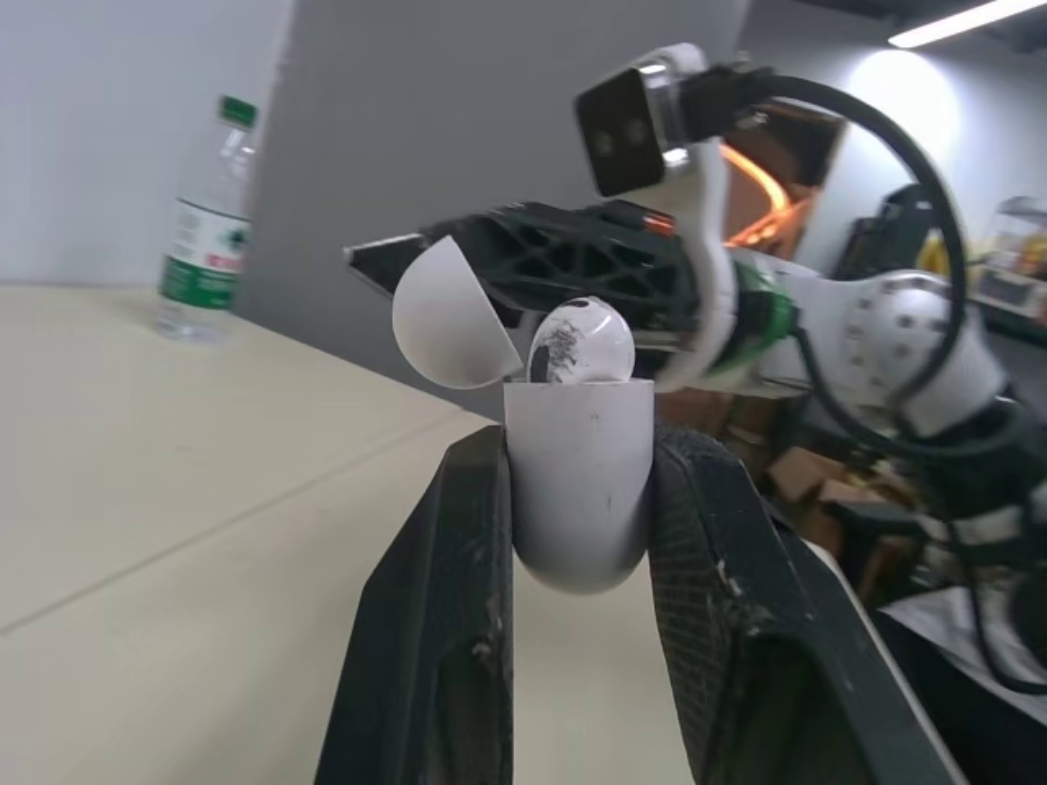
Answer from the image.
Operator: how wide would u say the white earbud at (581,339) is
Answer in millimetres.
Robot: 14 millimetres.
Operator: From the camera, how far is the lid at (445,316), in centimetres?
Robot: 10 centimetres.
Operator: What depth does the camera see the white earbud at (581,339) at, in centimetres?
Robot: 8 centimetres.
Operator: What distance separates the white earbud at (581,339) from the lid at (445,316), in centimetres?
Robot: 3 centimetres.
